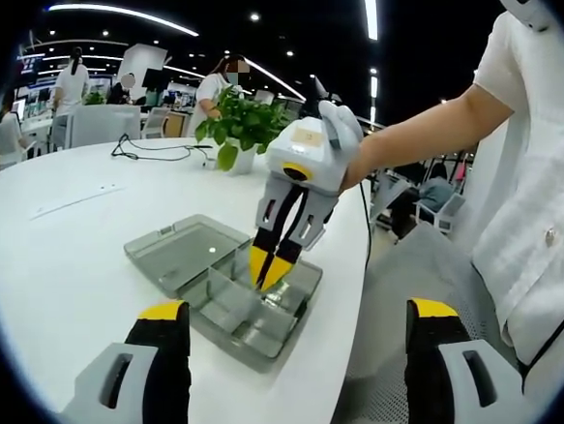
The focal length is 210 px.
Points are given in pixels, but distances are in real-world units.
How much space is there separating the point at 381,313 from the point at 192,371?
0.861 ft

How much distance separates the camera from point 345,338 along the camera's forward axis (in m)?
0.219

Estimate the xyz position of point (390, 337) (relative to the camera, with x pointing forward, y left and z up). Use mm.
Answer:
(201, -139, -165)

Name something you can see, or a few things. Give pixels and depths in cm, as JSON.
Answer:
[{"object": "box", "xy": [273, 336], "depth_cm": 20.4}, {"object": "green plant", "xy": [238, 128], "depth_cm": 62.1}]

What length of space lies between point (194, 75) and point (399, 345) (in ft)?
20.013

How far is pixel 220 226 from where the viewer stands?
331 mm

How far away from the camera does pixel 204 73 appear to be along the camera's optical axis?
13.866ft

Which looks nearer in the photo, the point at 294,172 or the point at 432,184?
the point at 294,172

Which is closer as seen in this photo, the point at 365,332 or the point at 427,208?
the point at 365,332

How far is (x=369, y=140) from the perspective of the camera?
0.246m

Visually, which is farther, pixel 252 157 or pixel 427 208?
pixel 427 208

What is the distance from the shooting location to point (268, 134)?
2.124 feet

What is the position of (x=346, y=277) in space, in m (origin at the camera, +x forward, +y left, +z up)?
(0.348, -0.118, -0.120)

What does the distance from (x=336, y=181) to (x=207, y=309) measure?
203mm

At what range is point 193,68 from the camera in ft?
13.450

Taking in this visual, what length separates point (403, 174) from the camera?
3030mm

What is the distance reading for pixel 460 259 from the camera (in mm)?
193

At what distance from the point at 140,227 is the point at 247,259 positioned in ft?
0.672
